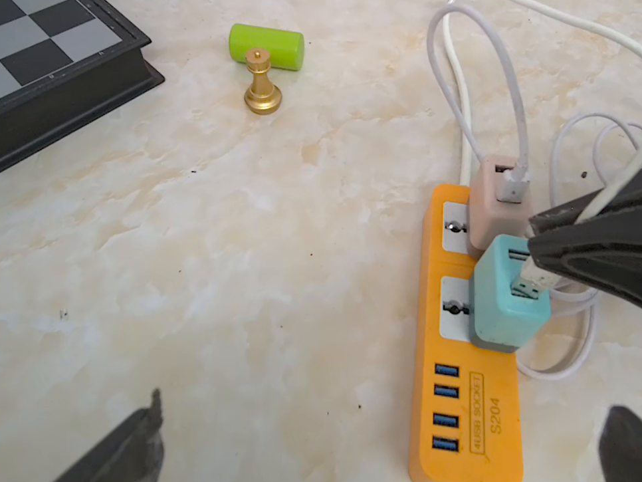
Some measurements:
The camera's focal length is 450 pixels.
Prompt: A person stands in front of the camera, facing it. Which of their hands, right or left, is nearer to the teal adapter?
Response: left

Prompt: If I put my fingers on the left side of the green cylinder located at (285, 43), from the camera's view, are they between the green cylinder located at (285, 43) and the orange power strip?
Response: no

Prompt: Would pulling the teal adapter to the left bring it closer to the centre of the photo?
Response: yes

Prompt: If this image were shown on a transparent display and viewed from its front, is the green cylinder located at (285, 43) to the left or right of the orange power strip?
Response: left

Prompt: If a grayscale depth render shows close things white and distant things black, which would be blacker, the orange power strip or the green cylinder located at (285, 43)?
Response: the green cylinder

